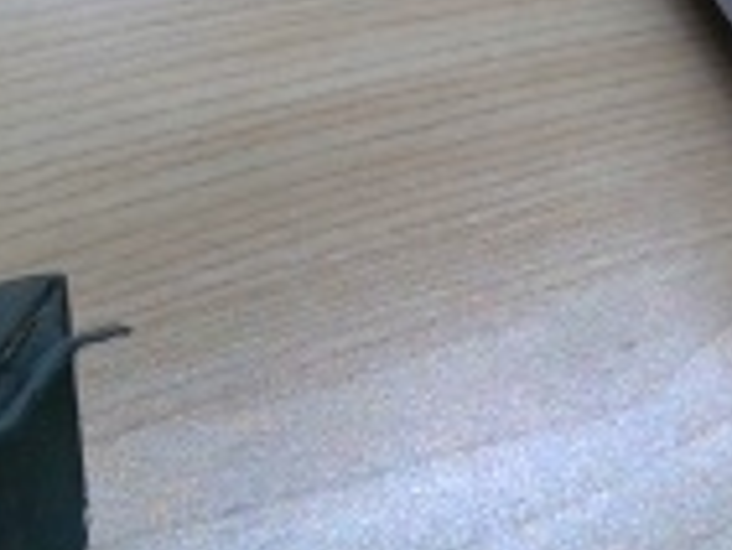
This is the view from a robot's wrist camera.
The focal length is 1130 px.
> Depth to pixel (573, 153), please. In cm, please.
16.8
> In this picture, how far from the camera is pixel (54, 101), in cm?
15.9
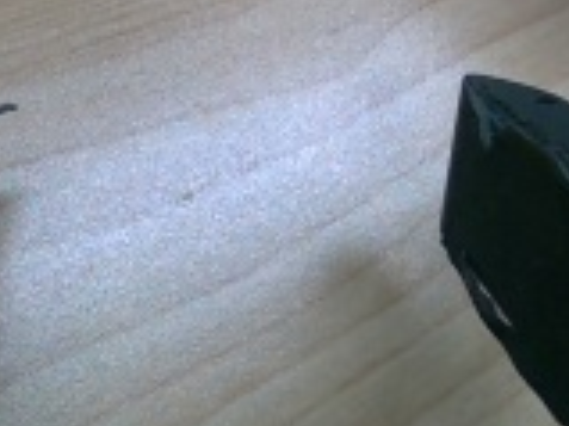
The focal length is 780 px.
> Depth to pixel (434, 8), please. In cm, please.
13.9
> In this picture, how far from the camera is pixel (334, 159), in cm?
12.2
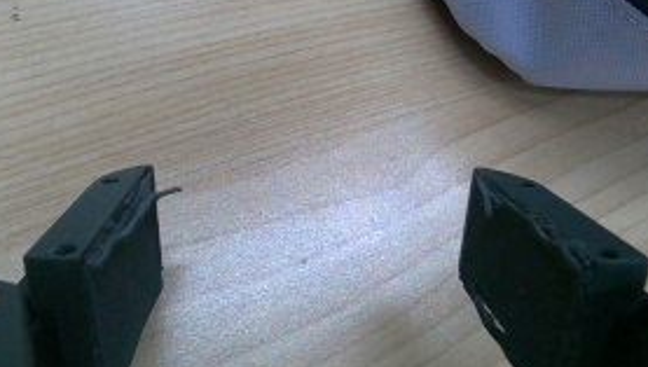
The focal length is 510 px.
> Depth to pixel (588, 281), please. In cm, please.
6.7
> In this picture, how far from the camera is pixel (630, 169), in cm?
15.7
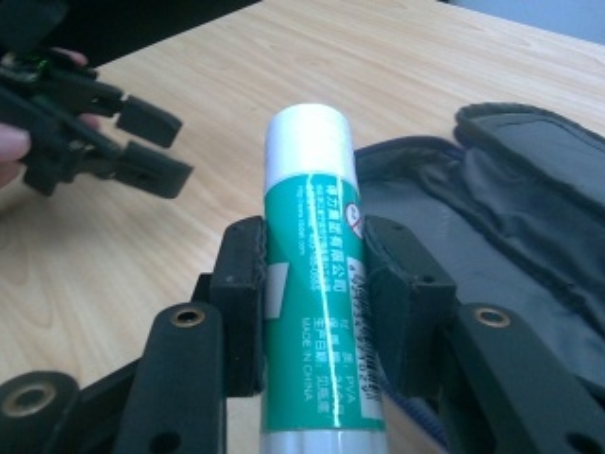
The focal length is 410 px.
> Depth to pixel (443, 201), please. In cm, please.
25.2
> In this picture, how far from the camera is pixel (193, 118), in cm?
33.7
